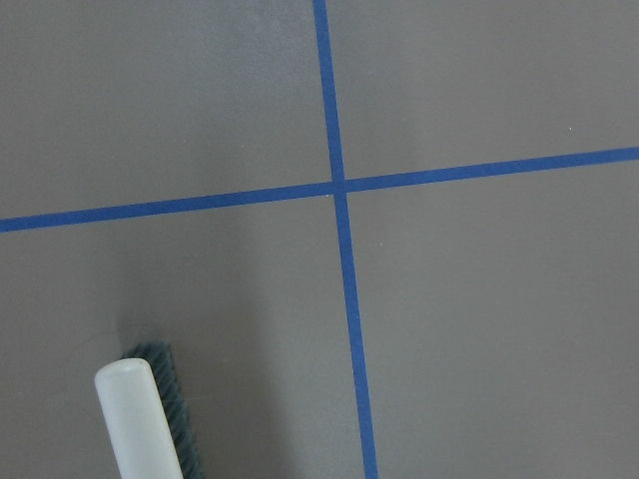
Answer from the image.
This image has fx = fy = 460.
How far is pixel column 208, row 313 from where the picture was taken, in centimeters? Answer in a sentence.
Pixel column 208, row 313 lies at roughly 35.9 cm from the camera.
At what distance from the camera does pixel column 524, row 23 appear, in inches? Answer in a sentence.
Relative to the camera, pixel column 524, row 23 sits at a depth of 14.3 in.
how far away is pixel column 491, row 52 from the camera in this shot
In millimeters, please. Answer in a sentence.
Relative to the camera, pixel column 491, row 52 sits at a depth of 362 mm.
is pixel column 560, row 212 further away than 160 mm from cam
yes
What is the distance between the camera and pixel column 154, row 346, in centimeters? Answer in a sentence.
In this image, the depth of pixel column 154, row 346 is roughly 35.8 cm.
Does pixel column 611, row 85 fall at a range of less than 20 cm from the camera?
no
